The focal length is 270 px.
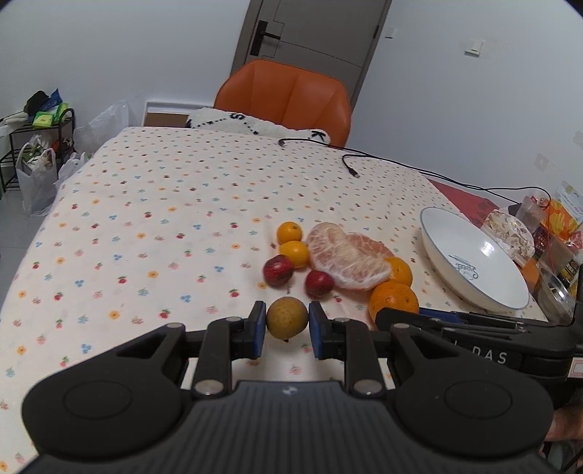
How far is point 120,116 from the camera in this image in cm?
115.2

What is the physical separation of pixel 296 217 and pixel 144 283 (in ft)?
0.610

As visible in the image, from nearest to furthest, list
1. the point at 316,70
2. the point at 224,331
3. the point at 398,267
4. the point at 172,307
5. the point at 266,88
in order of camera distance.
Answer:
the point at 224,331
the point at 172,307
the point at 398,267
the point at 266,88
the point at 316,70

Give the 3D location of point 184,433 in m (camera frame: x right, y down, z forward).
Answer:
(-0.021, 0.039, 0.042)

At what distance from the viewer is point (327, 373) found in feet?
0.562

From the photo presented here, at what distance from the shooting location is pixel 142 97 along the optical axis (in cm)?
130.6

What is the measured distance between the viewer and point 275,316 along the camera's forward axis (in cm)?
14.4

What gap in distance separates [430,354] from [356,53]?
77.10 inches

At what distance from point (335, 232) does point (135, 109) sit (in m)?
1.672

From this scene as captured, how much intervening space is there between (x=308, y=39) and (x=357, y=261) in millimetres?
1712

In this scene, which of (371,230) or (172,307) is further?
(371,230)

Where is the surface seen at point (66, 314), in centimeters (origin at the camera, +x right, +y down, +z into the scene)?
(-15.8, 5.0, 13.9)

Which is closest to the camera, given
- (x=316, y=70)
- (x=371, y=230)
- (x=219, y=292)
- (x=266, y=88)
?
(x=219, y=292)

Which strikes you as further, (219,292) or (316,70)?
(316,70)

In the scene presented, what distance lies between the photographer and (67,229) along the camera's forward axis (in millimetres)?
194

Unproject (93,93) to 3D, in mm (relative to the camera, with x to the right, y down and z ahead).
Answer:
(-1213, -931, 1151)

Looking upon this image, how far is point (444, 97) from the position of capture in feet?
3.351

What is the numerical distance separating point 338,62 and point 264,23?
1.834 ft

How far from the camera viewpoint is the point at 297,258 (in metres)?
0.237

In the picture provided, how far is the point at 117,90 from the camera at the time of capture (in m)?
1.212

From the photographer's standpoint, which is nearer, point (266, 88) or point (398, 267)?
point (398, 267)

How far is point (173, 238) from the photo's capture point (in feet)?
0.759
